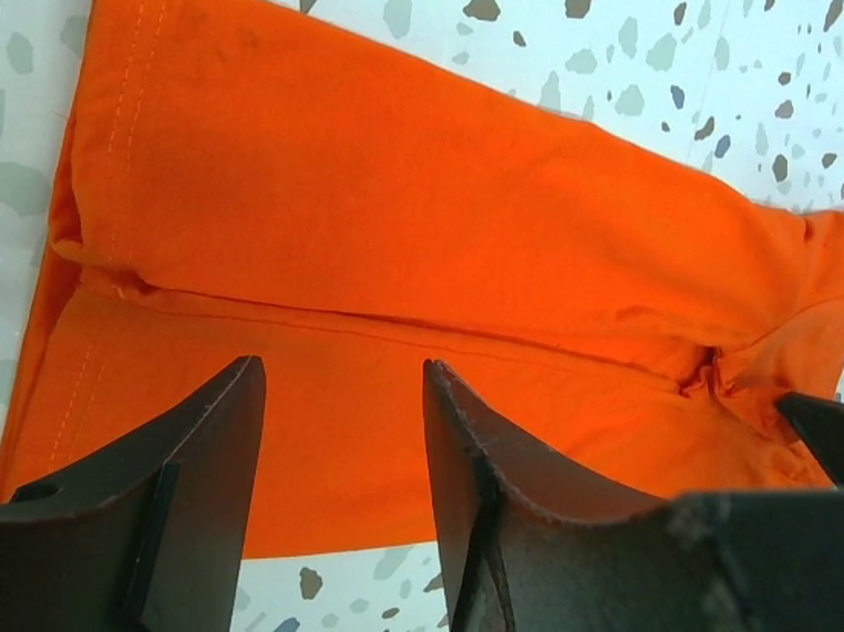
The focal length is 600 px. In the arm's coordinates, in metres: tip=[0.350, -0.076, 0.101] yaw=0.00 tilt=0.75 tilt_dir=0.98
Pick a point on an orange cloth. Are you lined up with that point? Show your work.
Orange cloth: at (288, 192)
Spot straight below the gripper: (242, 286)
Error right in the image ≈ 0.019 m
Error up in the image ≈ 0.034 m
Image right, in the arm's axes = (cos(yaw), sin(yaw)) = (cos(0.00), sin(0.00)) = (1.000, 0.000)
Image up, in the arm's axes = (-sin(yaw), cos(yaw)) = (0.000, 1.000)
Move = error right · image right + error up · image up = 0.019 · (1.000, 0.000) + 0.034 · (0.000, 1.000) = (0.019, 0.034) m
Target = tip + move = (0.350, -0.076) + (0.019, 0.034) = (0.369, -0.042) m
Distance to move = √(0.019² + 0.034²) = 0.039 m
Lined up (within 0.02 m)? 0.039 ≥ 0.02, so no
